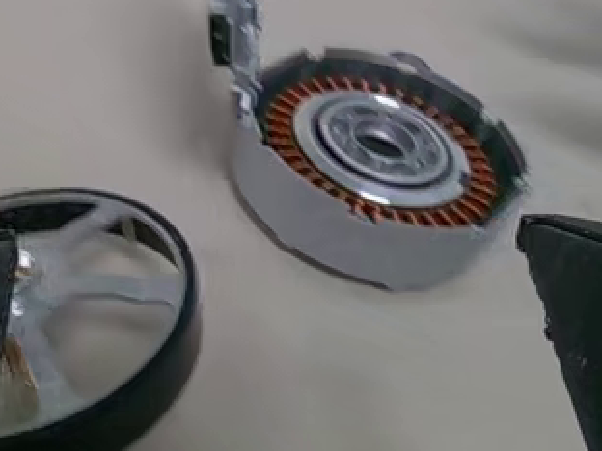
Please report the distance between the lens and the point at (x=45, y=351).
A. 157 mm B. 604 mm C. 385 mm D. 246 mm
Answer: A
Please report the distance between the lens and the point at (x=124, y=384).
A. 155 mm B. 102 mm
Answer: A
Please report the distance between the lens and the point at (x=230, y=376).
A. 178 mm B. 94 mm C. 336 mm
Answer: A
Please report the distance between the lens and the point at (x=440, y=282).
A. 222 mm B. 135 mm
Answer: A
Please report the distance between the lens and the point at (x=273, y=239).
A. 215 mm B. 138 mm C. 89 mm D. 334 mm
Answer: A
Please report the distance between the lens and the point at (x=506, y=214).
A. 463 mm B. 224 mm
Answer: B
